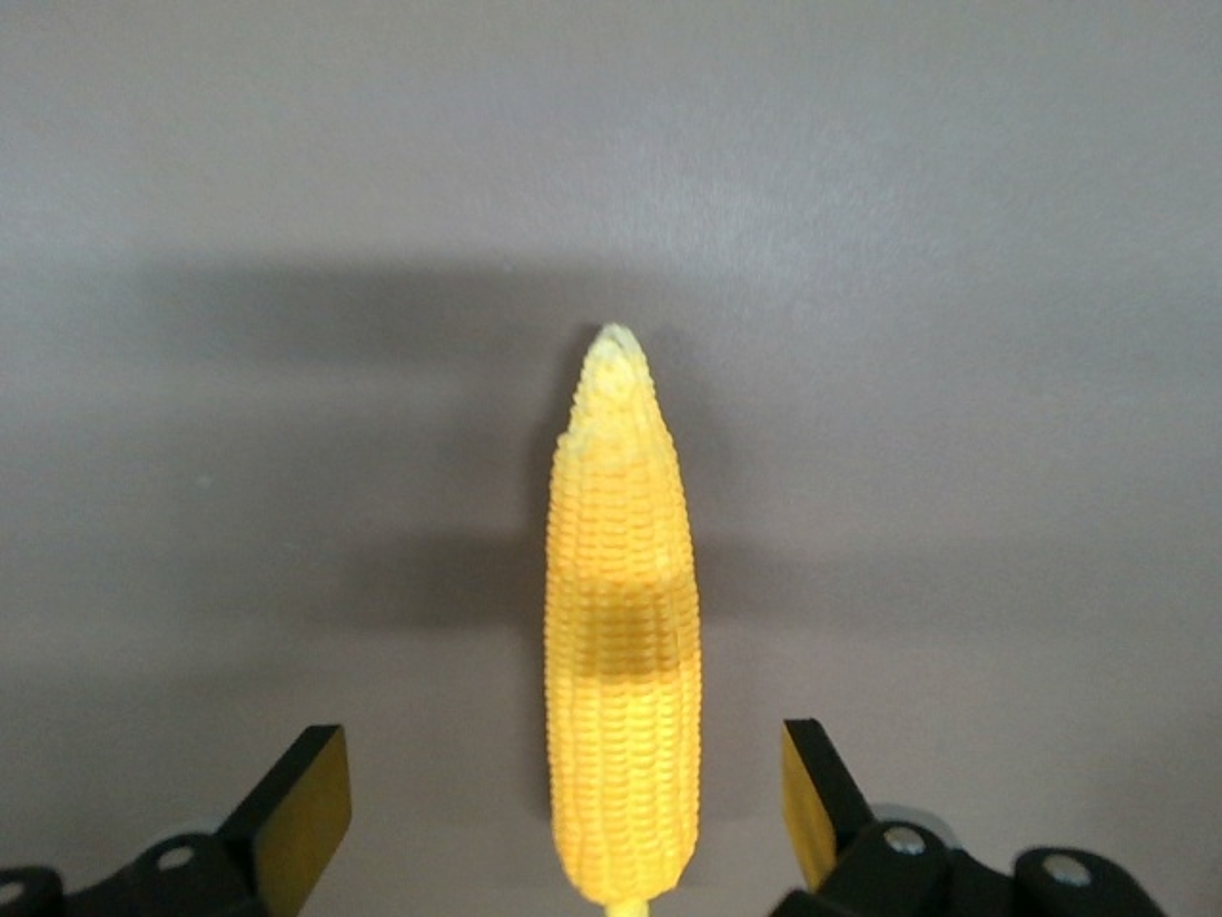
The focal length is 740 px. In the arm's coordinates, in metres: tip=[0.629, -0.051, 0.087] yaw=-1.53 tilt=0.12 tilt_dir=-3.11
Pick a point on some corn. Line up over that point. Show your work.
Corn: at (621, 631)
Spot straight below the gripper: (575, 633)
Gap right in the image ≈ 0.013 m
Gap up in the image ≈ 0.001 m
Image right, in the arm's axes = (cos(yaw), sin(yaw)) = (cos(-1.53), sin(-1.53)) = (0.041, -0.999)
Image up, in the arm's axes = (-sin(yaw), cos(yaw)) = (0.999, 0.041)
Move = gap right × image right + gap up × image up = 0.013 × (0.041, -0.999) + 0.001 × (0.999, 0.041) = (0.002, -0.013) m
Goal = tip + move = (0.629, -0.051) + (0.002, -0.013) = (0.631, -0.064) m
Length of the move = √(0.002² + (-0.013)²) = 0.013 m
Lined up already (within 0.02 m)? 0.013 < 0.02, so yes
